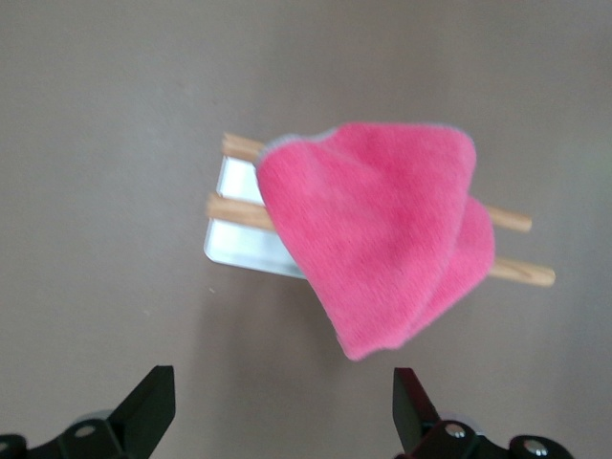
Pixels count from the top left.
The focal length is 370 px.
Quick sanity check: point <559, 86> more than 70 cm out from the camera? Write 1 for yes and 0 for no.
0
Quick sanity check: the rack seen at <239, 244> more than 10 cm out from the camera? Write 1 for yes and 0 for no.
1
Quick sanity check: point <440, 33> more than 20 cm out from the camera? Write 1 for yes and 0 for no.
1
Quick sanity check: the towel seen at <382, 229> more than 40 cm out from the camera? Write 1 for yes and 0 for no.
0
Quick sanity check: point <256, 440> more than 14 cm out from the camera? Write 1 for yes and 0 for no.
1
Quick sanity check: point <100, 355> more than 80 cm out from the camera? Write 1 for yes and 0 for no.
0
